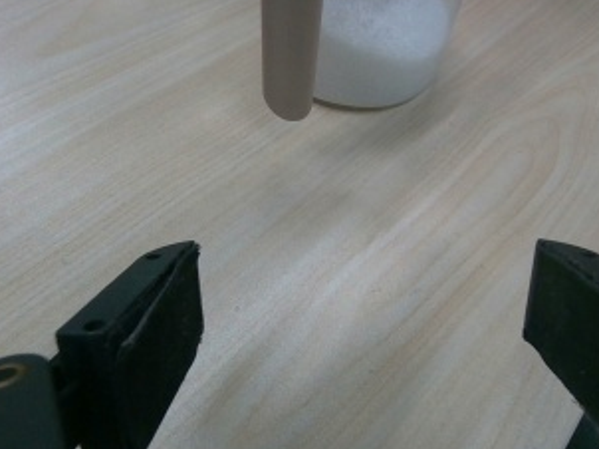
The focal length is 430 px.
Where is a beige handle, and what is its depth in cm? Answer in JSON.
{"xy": [282, 70], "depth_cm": 13.2}
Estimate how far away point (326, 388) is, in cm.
12.0
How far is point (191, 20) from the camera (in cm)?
20.6
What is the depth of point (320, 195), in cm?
15.6
